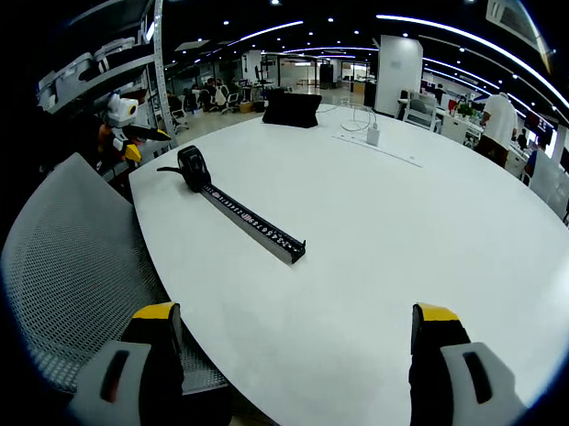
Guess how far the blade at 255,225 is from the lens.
approximately 27.4cm
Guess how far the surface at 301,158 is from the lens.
approximately 46.3cm
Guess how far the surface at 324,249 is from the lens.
approximately 24.8cm
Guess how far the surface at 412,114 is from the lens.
approximately 219.9cm
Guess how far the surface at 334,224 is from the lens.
approximately 28.2cm
